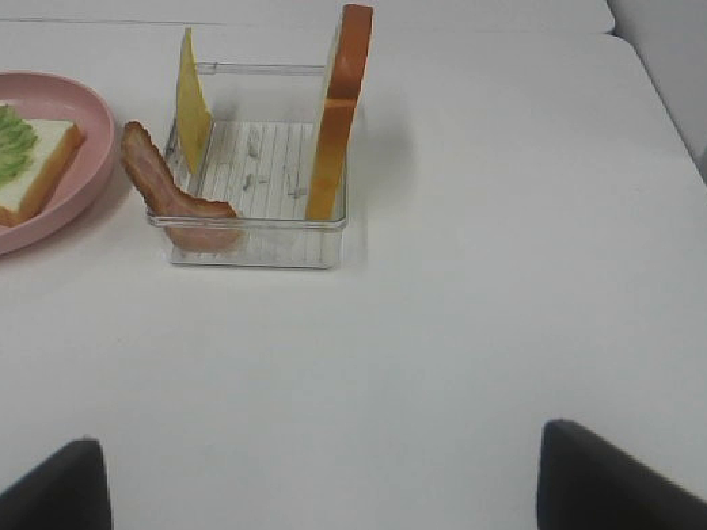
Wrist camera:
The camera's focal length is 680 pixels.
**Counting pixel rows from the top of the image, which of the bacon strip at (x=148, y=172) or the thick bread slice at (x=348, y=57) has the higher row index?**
the bacon strip

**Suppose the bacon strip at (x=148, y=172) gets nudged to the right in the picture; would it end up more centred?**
yes

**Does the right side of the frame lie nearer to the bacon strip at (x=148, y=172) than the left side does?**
no

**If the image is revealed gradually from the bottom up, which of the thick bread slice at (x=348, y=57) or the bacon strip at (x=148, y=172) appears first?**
the bacon strip

